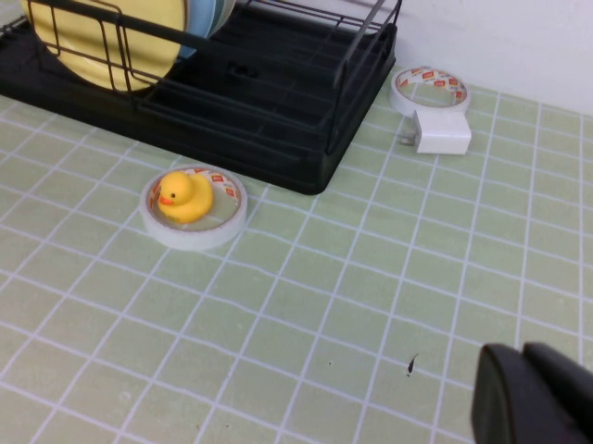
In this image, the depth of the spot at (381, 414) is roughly 40 cm.
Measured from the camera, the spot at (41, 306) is 44 cm away.
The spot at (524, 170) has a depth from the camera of 61 cm.
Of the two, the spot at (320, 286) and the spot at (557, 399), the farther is the spot at (320, 286).
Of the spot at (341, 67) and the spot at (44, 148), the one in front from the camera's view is the spot at (341, 67).
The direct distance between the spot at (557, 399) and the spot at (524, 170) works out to 57 cm.
